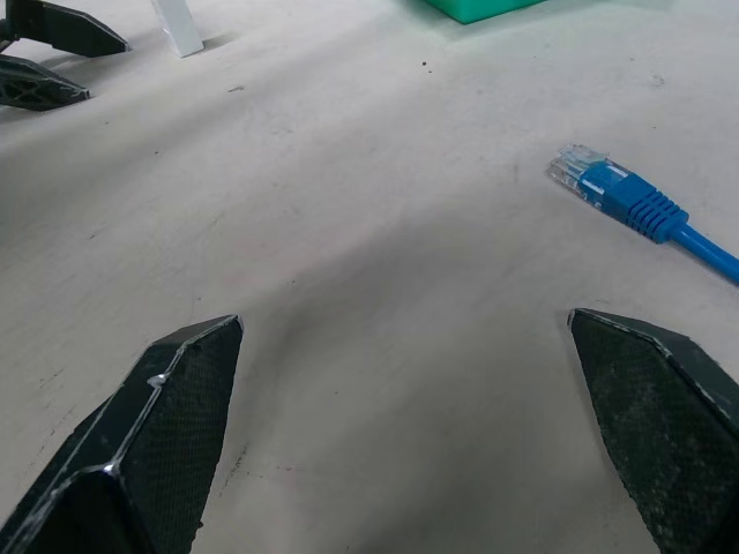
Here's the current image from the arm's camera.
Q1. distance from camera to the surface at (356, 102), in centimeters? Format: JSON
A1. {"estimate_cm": 18.9}

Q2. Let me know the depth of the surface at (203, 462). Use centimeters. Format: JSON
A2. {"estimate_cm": 7.7}

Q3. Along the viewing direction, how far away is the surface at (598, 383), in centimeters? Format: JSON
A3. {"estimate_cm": 8.7}

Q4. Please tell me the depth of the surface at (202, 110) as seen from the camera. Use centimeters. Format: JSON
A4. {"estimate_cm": 20.6}

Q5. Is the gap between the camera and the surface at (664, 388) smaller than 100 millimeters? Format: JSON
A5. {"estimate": true}

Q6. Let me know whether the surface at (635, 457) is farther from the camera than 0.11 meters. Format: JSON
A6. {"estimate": false}

